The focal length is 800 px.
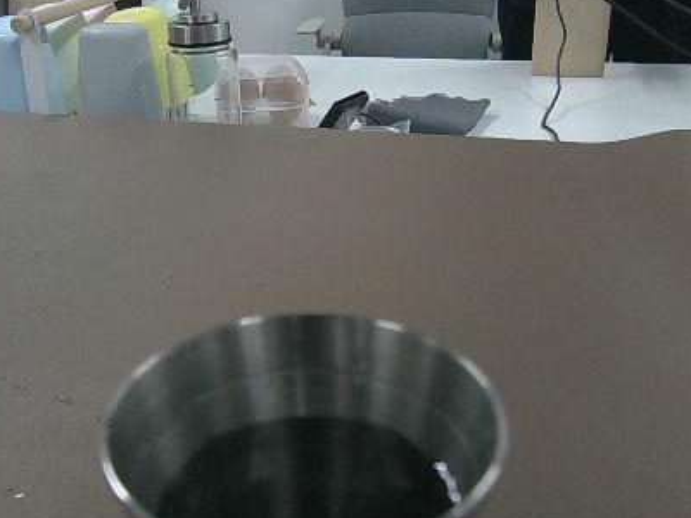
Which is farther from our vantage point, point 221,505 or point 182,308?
point 182,308

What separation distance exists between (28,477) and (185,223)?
0.195 metres

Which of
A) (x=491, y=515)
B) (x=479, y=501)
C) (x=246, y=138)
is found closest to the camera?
(x=479, y=501)

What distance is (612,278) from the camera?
1.210ft

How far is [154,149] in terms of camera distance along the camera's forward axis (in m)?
0.539

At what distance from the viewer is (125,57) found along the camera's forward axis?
0.638m

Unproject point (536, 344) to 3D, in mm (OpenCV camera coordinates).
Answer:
(74, 33, 321)

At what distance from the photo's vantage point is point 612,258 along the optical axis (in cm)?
38.6

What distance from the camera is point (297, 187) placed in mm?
473

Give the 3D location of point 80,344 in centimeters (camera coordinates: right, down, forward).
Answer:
(-10.8, 3.5, 32.1)

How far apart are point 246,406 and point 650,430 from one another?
0.194 m

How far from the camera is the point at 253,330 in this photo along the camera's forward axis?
4.80 inches

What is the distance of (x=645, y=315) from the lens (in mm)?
340

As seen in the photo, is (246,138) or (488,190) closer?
(488,190)

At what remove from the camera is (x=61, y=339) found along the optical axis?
1.068 ft

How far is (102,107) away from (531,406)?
1.571 feet

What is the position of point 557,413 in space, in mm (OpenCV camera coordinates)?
(72, 52, 284)

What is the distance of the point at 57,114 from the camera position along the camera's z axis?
61.6cm

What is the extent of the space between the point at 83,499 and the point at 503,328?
0.173m

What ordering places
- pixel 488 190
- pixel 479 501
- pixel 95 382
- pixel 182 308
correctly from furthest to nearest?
pixel 488 190 > pixel 182 308 > pixel 95 382 > pixel 479 501

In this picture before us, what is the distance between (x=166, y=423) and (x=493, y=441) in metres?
0.046

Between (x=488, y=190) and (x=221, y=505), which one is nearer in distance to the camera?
(x=221, y=505)

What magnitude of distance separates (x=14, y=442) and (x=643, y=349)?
23.2 centimetres
